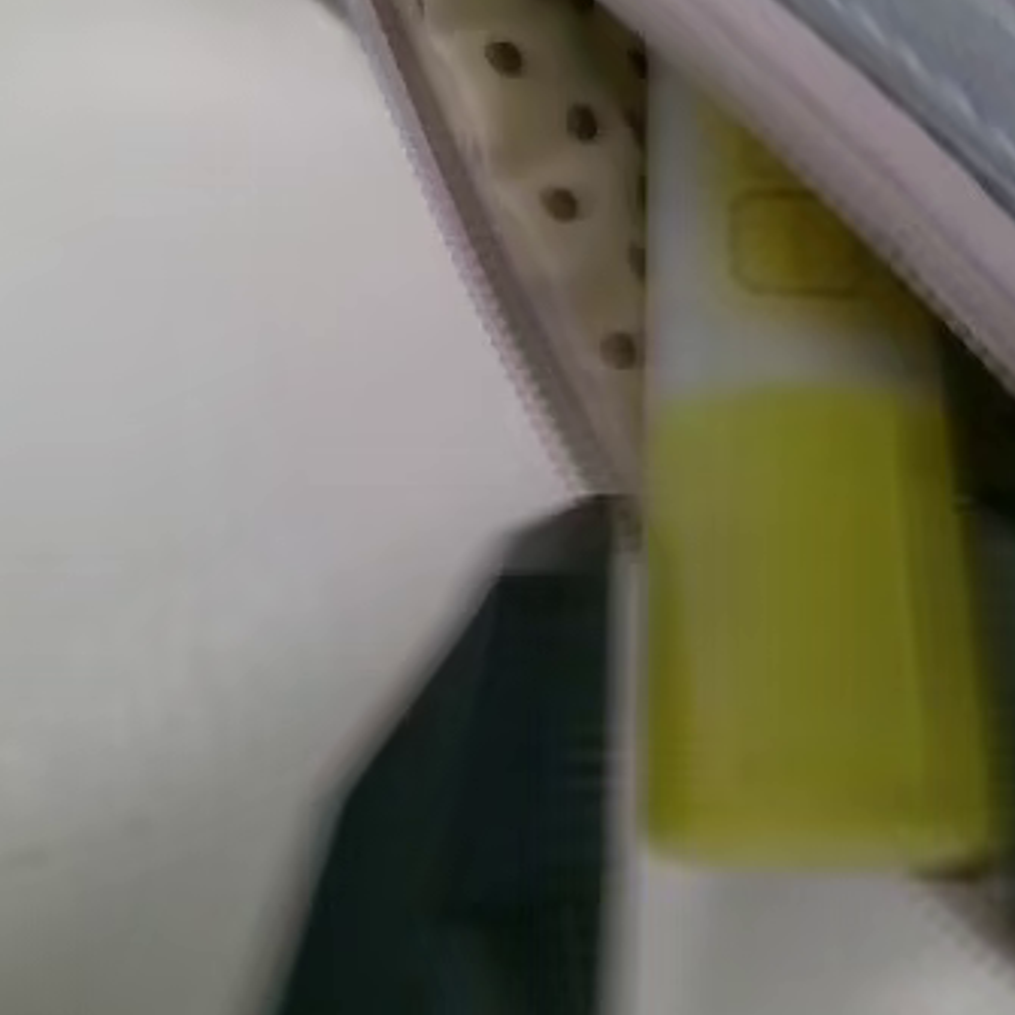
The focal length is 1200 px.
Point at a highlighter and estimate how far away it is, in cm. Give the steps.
Position in the image: (807, 607)
Opposite edges: (646, 477), (955, 477)
Apparent span = 955 - 646 = 309 px
Physical span ≈ 2.4 cm
Distance from the camera = focal length × physical span / apparent span = 1200 × 2.4 / 309 = 9.3 cm
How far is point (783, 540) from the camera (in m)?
0.090
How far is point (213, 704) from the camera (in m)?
0.141
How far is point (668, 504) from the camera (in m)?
0.094
